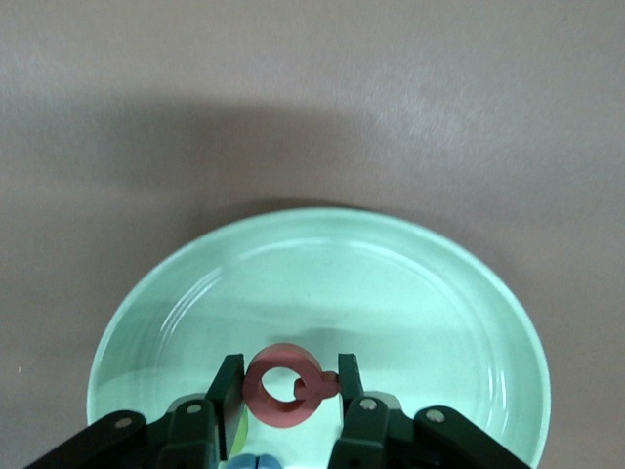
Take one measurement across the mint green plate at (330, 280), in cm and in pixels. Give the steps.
Real span ≈ 16.7 cm
Edge pixels: (120, 306), (541, 347)
Span in pixels = sqrt((541 - 120)^2 + (347 - 306)^2) = 423 px
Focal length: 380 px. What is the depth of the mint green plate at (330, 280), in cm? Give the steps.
Distance from the camera = focal length * real span / span in pixels = 380 * 16.7 / 423 = 15.0 cm
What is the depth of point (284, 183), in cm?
15.7
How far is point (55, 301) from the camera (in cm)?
17.0
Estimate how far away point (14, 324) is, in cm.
17.3
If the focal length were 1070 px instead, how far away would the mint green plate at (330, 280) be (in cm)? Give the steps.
Distance from the camera = focal length * real span / span in pixels = 1070 * 16.7 / 423 = 42.2 cm
